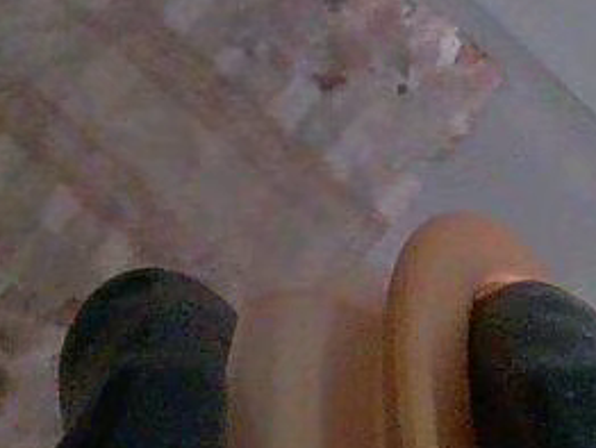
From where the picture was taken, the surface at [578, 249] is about 659 mm away.
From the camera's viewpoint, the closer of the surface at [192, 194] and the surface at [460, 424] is the surface at [460, 424].
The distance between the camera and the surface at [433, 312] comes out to 88 mm.
